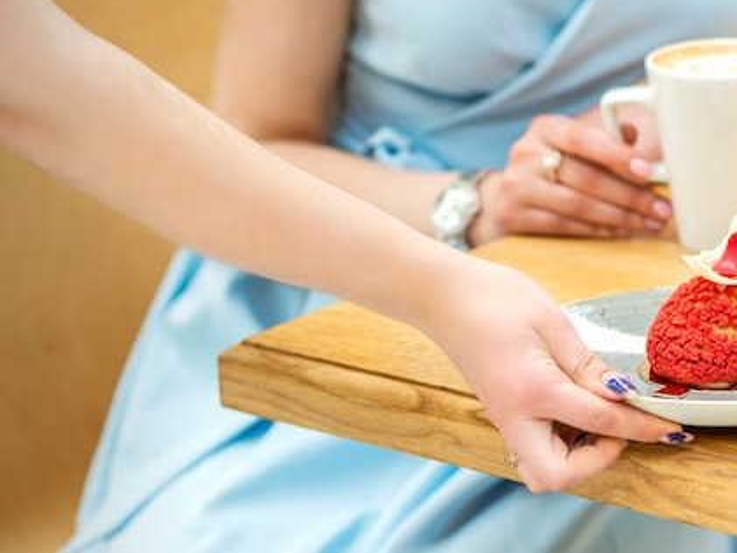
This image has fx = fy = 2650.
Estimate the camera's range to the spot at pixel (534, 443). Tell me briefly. The spot at pixel (534, 443) sits 1.361 m from the camera.
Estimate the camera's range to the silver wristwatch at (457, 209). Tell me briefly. The silver wristwatch at (457, 209) sits 1.838 m from the camera.
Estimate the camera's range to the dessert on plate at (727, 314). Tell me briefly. The dessert on plate at (727, 314) sits 1.386 m from the camera.
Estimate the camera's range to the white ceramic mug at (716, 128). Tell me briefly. The white ceramic mug at (716, 128) sits 1.640 m from the camera.
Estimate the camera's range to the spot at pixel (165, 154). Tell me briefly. The spot at pixel (165, 154) sits 1.347 m from the camera.
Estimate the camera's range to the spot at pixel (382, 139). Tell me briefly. The spot at pixel (382, 139) sits 2.011 m from the camera.
